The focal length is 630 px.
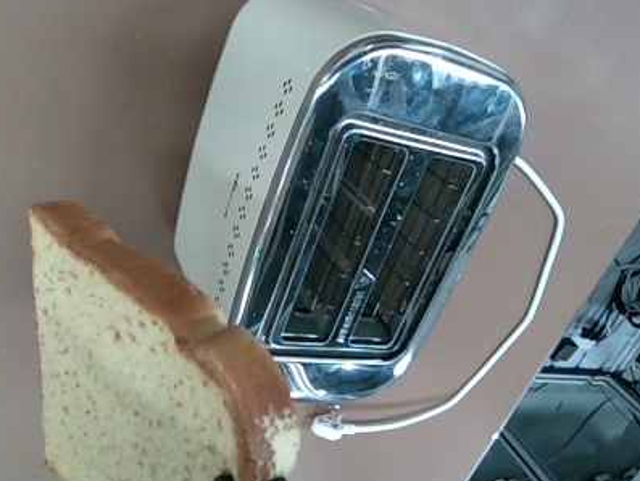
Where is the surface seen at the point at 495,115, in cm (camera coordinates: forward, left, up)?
(37.5, -10.3, 7.3)

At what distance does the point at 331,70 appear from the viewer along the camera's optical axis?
32.7cm

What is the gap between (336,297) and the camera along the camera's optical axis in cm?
41.5

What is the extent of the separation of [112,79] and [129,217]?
112mm

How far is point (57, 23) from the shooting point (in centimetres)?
42.1

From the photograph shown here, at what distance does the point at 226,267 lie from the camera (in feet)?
1.305

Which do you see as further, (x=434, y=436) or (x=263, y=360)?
(x=434, y=436)

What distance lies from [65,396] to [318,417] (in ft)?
1.796

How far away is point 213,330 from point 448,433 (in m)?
0.762

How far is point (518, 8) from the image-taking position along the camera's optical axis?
0.560 metres

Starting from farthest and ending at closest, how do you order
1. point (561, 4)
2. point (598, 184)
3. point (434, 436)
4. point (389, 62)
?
1. point (434, 436)
2. point (598, 184)
3. point (561, 4)
4. point (389, 62)

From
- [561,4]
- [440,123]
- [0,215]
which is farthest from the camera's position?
[561,4]

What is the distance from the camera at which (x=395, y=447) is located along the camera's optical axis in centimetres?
81.5

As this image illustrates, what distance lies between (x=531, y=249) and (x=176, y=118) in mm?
435

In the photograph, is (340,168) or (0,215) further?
(0,215)

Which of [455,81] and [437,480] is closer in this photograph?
[455,81]

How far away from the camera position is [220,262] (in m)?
0.408

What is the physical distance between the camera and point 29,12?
1.350 feet

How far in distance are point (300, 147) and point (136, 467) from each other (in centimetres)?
20.7

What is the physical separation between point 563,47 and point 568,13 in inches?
1.18

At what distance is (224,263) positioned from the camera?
0.402m

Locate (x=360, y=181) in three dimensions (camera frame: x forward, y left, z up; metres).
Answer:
(0.397, -0.025, 0.036)

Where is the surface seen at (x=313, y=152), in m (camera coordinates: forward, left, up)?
(0.343, 0.004, 0.047)
